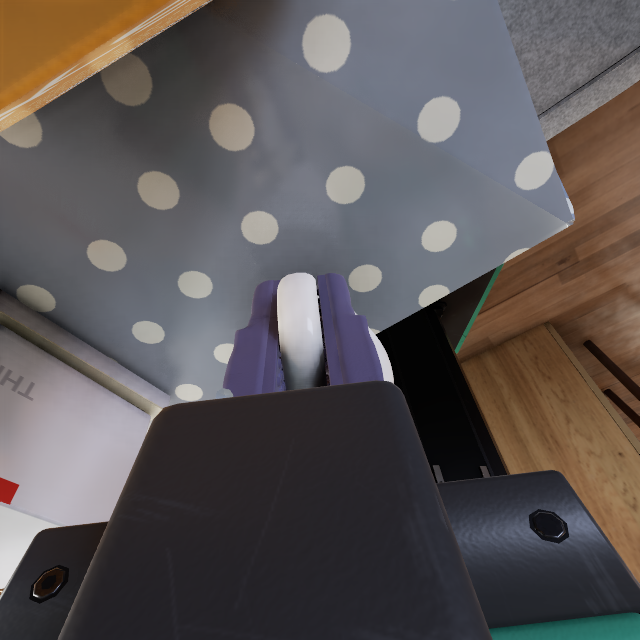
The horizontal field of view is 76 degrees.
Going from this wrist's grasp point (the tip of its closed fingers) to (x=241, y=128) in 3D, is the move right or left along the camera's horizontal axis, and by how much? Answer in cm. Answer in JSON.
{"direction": "left", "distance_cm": 2.7}

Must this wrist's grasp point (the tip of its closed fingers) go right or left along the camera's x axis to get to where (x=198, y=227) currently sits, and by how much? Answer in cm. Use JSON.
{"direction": "left", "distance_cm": 5.5}

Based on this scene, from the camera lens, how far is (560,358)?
1229 mm

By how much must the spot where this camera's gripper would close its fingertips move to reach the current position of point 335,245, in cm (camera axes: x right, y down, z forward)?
(1.6, -3.1, 5.5)

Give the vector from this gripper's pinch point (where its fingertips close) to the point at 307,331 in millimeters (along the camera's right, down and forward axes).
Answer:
(4, 13, -50)

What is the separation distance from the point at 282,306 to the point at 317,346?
0.65 inches

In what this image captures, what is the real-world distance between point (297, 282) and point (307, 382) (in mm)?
32

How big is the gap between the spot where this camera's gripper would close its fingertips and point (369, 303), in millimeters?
92

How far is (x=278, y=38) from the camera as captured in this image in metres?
0.160

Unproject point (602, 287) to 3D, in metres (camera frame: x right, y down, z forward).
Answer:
(0.866, -0.100, 1.249)

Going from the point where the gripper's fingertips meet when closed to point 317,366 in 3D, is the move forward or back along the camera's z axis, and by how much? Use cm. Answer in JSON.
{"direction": "back", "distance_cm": 5.0}

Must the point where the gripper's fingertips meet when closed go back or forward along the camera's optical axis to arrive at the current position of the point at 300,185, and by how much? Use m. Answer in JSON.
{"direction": "forward", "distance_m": 0.032}

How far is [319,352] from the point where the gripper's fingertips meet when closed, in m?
0.054

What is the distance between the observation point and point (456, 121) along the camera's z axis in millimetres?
185

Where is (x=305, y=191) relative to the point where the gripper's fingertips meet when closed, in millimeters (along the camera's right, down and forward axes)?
(0, -54, 34)

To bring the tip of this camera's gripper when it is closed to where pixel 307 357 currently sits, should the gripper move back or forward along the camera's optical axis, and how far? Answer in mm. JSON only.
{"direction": "back", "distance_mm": 51}

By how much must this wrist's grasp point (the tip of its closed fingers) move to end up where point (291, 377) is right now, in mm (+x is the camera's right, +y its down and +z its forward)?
(-1, 27, -49)

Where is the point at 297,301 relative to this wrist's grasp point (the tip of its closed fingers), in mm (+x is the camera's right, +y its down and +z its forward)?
(1, 5, -46)

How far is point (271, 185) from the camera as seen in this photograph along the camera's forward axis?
0.199m
